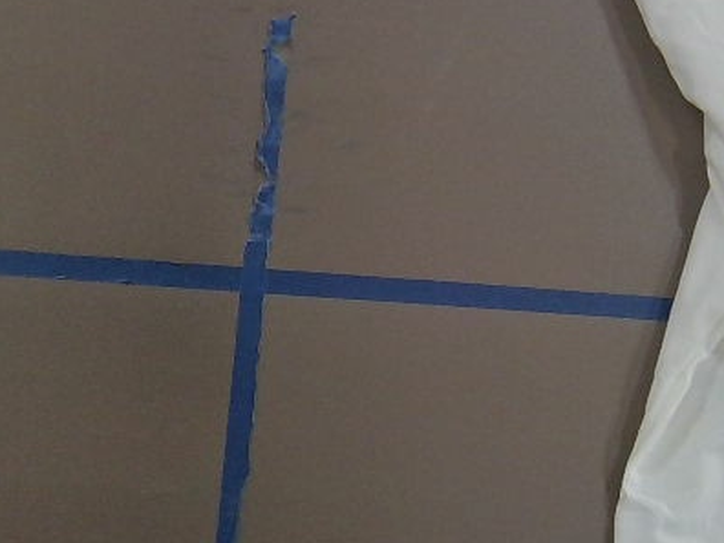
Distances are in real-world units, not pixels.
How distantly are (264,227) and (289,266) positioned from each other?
0.062ft

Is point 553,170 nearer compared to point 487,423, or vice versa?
point 487,423

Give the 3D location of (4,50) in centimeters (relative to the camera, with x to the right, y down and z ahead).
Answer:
(-14.3, -8.9, 35.7)

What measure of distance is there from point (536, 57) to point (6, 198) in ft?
0.738

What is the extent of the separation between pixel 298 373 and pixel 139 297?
68mm

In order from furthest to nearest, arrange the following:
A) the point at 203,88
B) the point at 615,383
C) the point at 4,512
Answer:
1. the point at 203,88
2. the point at 615,383
3. the point at 4,512

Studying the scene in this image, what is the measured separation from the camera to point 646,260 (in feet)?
1.147

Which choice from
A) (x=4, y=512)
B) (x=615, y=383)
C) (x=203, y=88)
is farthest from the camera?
(x=203, y=88)

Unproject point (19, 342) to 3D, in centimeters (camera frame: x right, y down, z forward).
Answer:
(-12.7, 2.7, 32.9)

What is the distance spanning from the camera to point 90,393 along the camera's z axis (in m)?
0.325

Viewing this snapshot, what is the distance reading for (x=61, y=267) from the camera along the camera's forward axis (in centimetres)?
33.6

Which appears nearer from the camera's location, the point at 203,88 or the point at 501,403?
the point at 501,403

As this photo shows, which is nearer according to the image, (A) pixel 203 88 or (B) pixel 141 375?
(B) pixel 141 375

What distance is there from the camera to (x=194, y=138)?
13.86 inches

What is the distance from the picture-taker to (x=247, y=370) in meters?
0.330

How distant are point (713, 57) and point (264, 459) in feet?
0.860

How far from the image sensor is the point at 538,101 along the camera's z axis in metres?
0.364

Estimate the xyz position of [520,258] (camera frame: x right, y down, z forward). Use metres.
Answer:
(0.065, -0.005, 0.347)

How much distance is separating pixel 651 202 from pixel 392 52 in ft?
0.421

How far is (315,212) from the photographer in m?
0.347

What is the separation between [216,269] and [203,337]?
27 mm

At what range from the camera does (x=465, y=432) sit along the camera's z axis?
32.8 centimetres

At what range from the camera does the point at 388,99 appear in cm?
36.1
